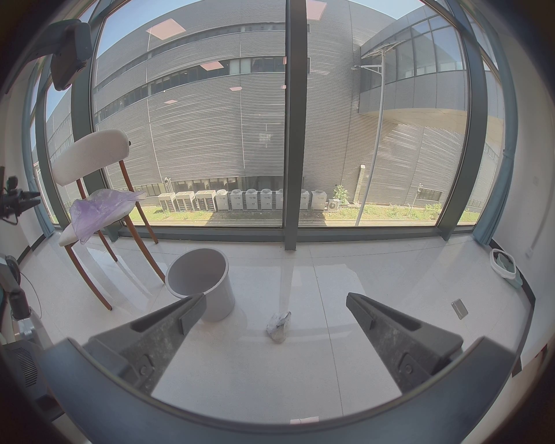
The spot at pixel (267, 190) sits 0.871 m from the camera.
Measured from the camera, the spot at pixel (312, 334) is 0.484 m away.
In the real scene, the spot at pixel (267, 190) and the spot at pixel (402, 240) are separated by 1.063 m, point to point.
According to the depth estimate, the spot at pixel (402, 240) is 0.931 m from the camera.
